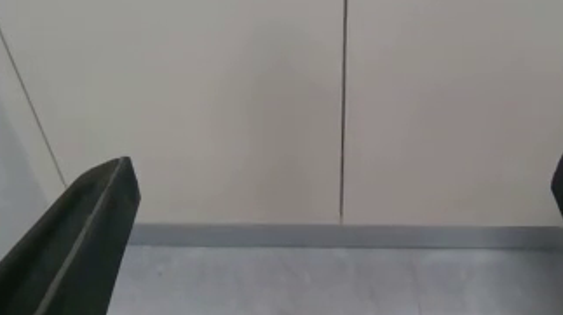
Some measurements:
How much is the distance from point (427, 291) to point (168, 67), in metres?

0.552 metres

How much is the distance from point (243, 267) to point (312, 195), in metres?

0.235 metres

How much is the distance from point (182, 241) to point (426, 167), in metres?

0.474 metres

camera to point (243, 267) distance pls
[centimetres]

100.5 centimetres

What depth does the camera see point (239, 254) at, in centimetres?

102.7 centimetres

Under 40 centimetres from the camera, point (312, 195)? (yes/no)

no

